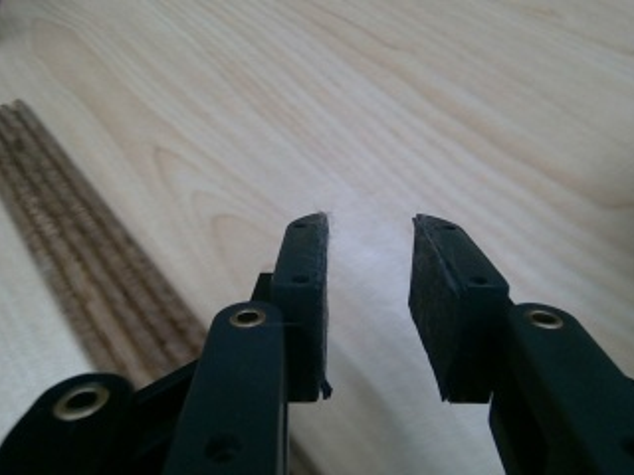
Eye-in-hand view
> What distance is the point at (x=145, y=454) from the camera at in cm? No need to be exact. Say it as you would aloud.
Six centimetres.
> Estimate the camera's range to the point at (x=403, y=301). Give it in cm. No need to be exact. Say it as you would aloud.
Fifteen centimetres.
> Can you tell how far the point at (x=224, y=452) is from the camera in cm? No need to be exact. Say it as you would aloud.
Five centimetres.
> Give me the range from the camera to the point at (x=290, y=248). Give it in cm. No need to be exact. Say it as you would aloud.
Nine centimetres.
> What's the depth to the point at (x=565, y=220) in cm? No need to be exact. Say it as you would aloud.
Sixteen centimetres.
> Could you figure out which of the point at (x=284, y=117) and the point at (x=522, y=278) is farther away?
The point at (x=284, y=117).
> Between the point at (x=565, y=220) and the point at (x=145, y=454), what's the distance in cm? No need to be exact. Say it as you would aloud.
Sixteen centimetres.
